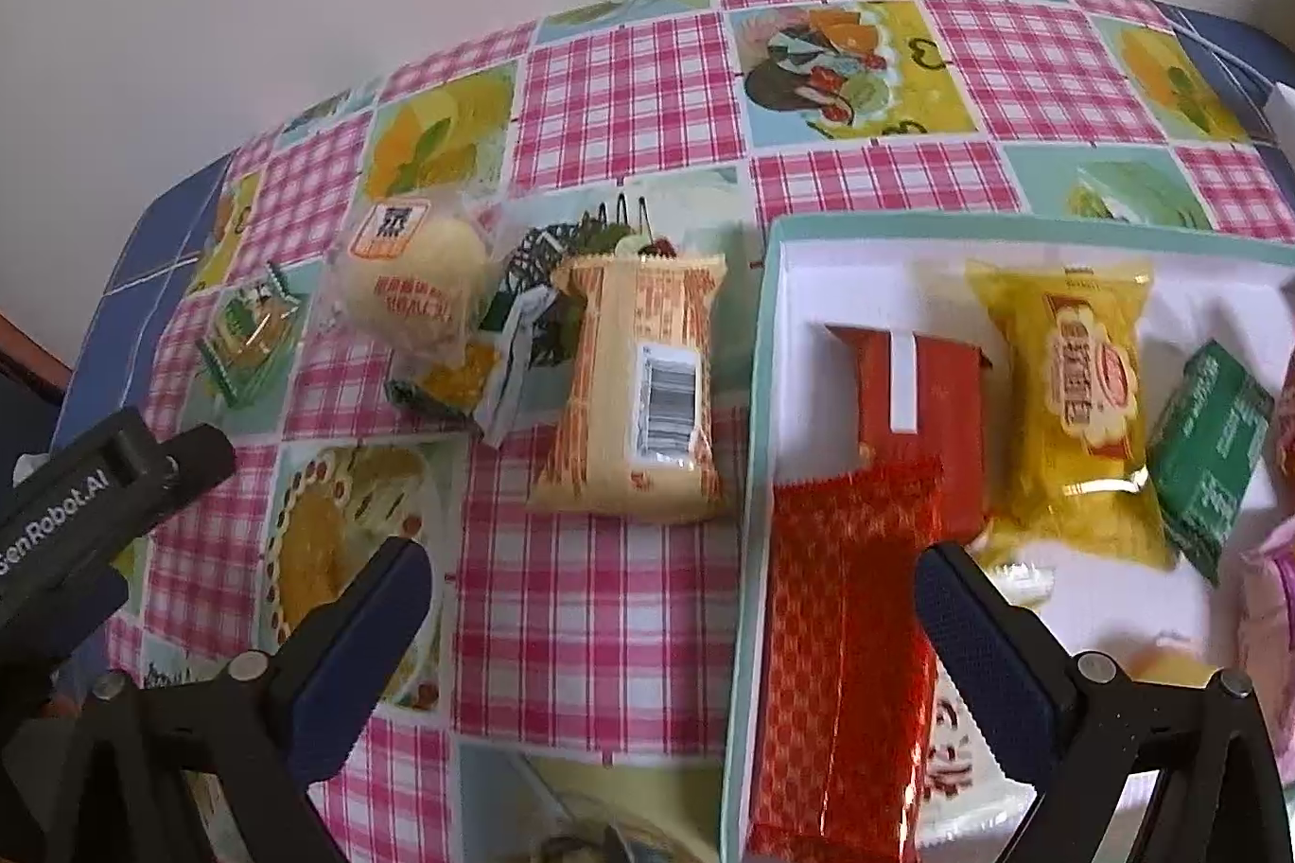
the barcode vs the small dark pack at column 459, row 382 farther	small dark pack
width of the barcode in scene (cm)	2.1
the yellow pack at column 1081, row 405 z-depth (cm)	13.3
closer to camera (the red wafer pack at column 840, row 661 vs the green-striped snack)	red wafer pack
